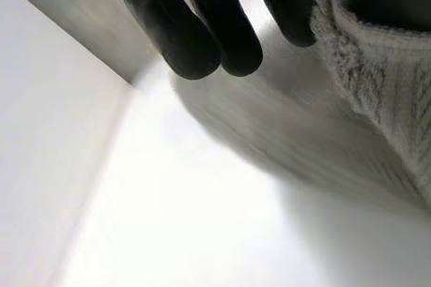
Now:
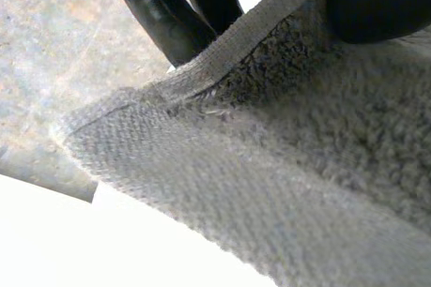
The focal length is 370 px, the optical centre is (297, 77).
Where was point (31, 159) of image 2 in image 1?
[97, 34]
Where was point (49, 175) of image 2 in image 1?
[107, 52]
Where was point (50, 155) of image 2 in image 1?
[112, 36]
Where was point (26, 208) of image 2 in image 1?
[82, 70]
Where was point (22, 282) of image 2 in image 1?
[60, 121]
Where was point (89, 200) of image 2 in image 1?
[131, 83]
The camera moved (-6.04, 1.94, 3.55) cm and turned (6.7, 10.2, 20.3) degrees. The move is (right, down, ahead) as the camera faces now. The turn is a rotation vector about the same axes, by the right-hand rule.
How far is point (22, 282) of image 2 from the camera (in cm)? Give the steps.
Match in image 1: (60, 121)
Lens distortion: small
Corrected for the turn = (60, 121) rotated by (-6.7, -10.2, -20.3) degrees = (-10, 283)
Disparity in x = -10 - 22 = -32 px
Pixels from centre = -10 - 297 = -307 px
Depth = (focal length · move right - pixels from centre · move ahead) / disparity = (370 · (-6.04) - (-307) · 3.55) / (-32) = (-2234.8 - (-1089.85)) / (-32) = -1144.95 / (-32) = 35.8 cm
